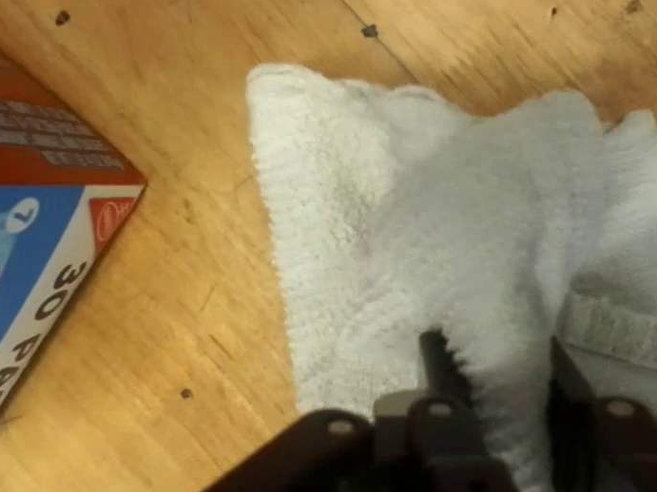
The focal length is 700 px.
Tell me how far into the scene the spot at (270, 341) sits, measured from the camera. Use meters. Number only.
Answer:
0.254
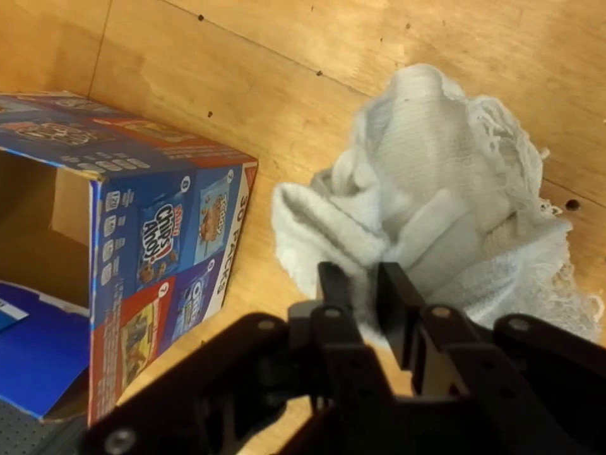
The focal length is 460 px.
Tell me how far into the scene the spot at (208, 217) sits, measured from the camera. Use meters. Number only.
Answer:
0.369
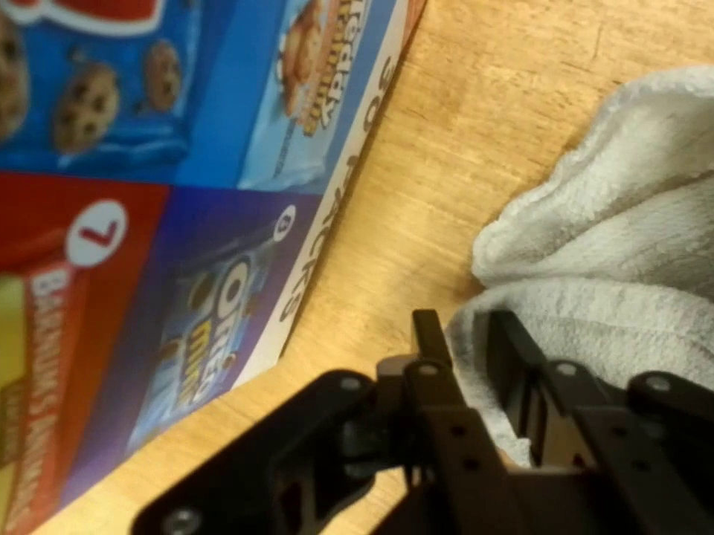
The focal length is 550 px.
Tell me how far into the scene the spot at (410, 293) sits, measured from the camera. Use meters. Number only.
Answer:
0.218
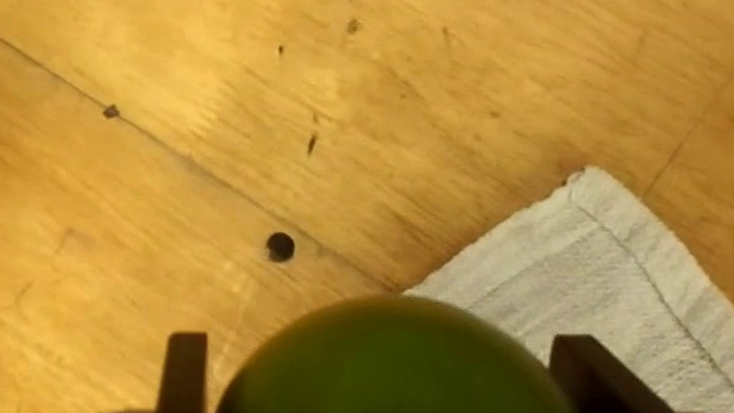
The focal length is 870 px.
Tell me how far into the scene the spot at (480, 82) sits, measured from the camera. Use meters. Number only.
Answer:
0.268
